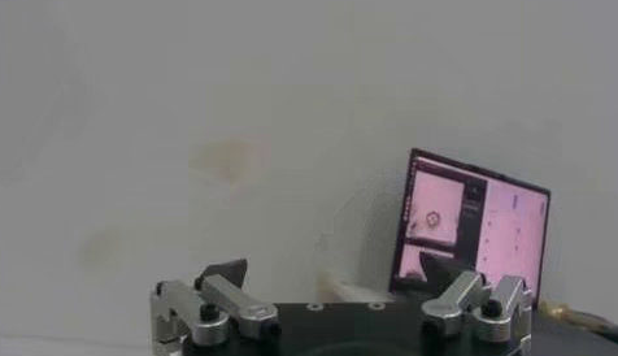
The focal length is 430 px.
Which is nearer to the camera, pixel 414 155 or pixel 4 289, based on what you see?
pixel 4 289

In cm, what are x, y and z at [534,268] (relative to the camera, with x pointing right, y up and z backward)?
(46.2, -18.4, -87.6)

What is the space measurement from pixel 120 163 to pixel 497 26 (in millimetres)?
804

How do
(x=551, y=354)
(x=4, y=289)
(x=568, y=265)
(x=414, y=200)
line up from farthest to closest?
(x=568, y=265)
(x=414, y=200)
(x=4, y=289)
(x=551, y=354)

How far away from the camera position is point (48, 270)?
645mm

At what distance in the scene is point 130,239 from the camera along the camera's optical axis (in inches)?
26.91

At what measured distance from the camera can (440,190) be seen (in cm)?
78.7

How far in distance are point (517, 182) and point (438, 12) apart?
38.2 cm

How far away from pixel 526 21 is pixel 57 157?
964mm

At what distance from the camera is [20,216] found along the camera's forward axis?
63.1 centimetres

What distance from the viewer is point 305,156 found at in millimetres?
779

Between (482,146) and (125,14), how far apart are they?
72.9 centimetres

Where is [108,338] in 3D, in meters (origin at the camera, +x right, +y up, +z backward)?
(-0.308, -0.246, -0.674)

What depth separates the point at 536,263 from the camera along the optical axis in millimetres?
879

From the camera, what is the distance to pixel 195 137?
71.0 cm

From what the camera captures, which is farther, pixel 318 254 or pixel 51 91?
pixel 318 254

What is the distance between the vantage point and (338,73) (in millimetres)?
792
